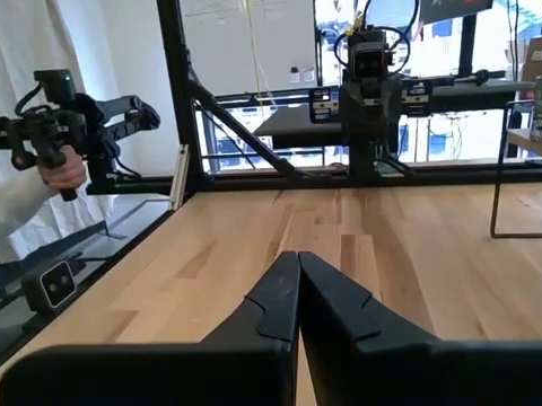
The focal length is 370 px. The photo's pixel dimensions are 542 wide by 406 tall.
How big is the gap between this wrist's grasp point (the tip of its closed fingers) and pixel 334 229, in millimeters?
457

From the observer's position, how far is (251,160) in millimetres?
833

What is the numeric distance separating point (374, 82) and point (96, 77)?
2.531m

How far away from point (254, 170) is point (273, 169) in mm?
45

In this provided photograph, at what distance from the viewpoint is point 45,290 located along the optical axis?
42.1 centimetres

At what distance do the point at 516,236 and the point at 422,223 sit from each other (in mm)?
118

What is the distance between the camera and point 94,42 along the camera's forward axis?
2.521m

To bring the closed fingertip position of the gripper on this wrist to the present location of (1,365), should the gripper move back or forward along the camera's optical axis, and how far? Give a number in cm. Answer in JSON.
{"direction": "forward", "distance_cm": 22.9}

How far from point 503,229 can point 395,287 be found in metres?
0.215

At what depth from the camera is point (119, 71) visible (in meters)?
2.776

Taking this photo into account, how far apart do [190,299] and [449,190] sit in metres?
0.508

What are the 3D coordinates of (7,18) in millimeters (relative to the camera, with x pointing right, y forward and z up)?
(-1435, 1958, 1004)

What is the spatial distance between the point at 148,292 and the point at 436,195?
50.0 centimetres

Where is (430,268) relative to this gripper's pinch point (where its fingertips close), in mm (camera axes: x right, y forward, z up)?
(178, 321, -59)

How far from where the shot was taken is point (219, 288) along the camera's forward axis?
0.434 m

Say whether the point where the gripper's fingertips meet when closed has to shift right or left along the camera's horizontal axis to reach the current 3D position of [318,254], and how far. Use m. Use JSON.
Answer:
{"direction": "right", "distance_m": 0.054}

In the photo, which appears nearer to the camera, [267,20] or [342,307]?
[342,307]

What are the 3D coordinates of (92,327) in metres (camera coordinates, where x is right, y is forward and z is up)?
(-0.189, 0.382, -0.131)

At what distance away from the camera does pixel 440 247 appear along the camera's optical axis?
47.7 cm

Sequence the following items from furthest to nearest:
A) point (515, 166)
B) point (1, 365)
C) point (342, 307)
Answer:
point (515, 166) > point (1, 365) > point (342, 307)

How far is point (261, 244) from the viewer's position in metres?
0.530

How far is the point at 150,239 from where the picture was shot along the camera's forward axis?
0.584 metres

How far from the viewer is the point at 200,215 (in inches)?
26.11

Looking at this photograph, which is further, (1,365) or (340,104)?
(340,104)

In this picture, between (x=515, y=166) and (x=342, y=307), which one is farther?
(x=515, y=166)

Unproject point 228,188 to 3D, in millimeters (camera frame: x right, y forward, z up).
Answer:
(-91, 789, 31)

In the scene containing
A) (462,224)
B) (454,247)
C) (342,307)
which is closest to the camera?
(342,307)
